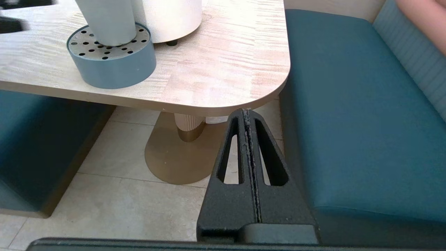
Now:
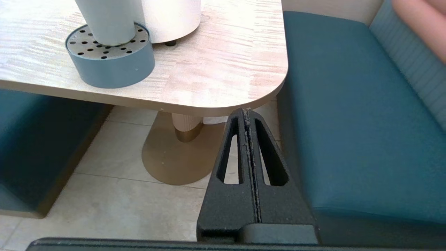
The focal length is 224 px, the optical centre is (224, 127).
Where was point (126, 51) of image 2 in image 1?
[127, 51]
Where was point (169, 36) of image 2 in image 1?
[170, 36]
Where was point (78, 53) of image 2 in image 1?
[79, 53]
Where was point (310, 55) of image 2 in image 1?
[313, 54]
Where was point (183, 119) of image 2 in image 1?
[186, 119]
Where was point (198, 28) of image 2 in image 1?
[199, 27]
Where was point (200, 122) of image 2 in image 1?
[203, 121]
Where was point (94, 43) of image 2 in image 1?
[96, 43]
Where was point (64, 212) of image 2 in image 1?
[68, 212]
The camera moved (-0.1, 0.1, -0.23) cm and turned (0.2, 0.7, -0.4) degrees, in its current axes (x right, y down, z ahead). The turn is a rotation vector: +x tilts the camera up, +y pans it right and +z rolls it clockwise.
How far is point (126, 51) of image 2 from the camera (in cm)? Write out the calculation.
Same point in image 1: (127, 51)
Lens distortion: small
With the camera's turn undone = (127, 51) rotated by (-0.2, -0.7, 0.4) degrees = (124, 51)
Shift in x = 124 - 126 = -2 px, too small to triangulate
Depth ≈ 31.8 cm
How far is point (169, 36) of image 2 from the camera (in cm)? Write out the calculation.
Same point in image 1: (170, 36)
Lens distortion: small
With the camera's turn undone = (170, 36) rotated by (-0.2, -0.7, 0.4) degrees = (168, 36)
Shift in x = 168 - 169 = -1 px, too small to triangulate
Depth ≈ 40.0 cm
